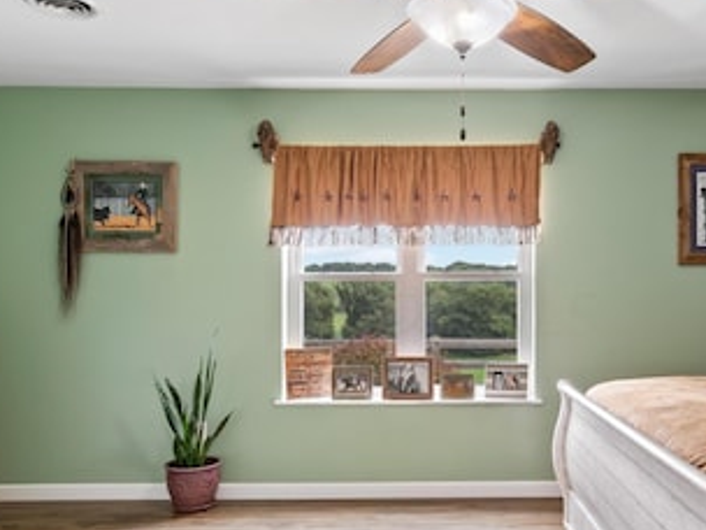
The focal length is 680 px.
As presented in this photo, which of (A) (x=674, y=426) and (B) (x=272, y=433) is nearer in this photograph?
(A) (x=674, y=426)

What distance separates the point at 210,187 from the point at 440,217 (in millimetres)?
1306

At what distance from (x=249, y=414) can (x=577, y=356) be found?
74.4 inches

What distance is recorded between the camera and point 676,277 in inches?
146

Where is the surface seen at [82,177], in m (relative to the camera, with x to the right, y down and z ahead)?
(-1.47, -0.47, 4.11)

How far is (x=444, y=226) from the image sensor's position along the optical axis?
3.83m

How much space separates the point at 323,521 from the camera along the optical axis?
136 inches

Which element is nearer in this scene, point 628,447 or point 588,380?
point 628,447

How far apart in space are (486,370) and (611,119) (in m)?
1.60

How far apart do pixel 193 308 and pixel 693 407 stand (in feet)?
9.16

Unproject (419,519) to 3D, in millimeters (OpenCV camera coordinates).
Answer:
(344, 1298, 3386)

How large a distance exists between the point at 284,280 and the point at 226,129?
904 millimetres

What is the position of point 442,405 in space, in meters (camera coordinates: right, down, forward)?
(0.52, 0.81, 3.83)

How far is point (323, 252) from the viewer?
408 cm

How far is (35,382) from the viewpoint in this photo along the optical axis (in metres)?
4.08

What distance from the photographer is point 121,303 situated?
406 centimetres

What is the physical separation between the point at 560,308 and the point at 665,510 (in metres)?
2.18

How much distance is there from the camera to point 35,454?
4062mm

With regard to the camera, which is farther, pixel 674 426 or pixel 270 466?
pixel 270 466

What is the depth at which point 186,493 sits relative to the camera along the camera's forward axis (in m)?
3.69

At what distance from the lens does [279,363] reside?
3.96 metres
